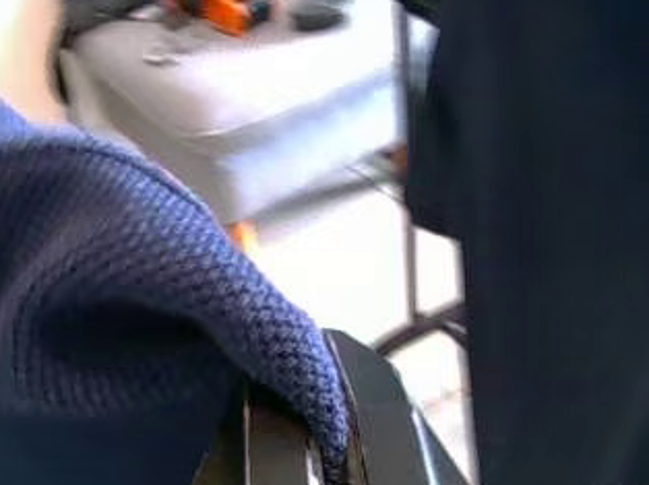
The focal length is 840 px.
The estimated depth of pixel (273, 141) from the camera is 113.2 cm.
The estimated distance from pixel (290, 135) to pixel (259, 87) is 8.3 cm.
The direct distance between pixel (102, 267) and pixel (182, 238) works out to 0.8 cm.
